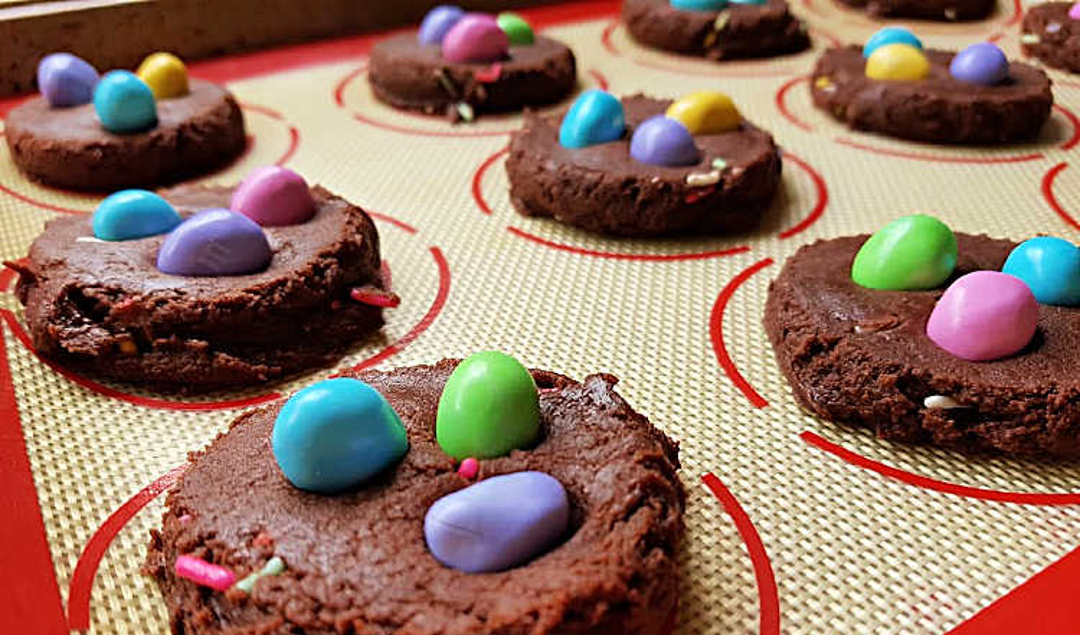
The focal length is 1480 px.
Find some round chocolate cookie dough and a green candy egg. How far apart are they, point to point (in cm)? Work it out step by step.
Round chocolate cookie dough: at (202, 310), depth ~ 22.8 cm
Green candy egg: at (487, 408), depth ~ 18.9 cm
Gap in the image plane ~ 4.7 cm
Depth gap = 22.8 - 18.9 = 3.9 cm
Total distance = sqrt(gap in the image plane**2 + depth gap**2) = sqrt(4.7**2 + 3.9**2) = 6.1 cm
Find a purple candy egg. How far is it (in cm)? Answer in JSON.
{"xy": [215, 245], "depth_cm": 23.4}
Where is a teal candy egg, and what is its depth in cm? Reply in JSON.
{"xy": [337, 435], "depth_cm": 18.3}
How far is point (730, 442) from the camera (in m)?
0.221
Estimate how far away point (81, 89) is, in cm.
31.2
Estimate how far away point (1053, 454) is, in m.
0.214
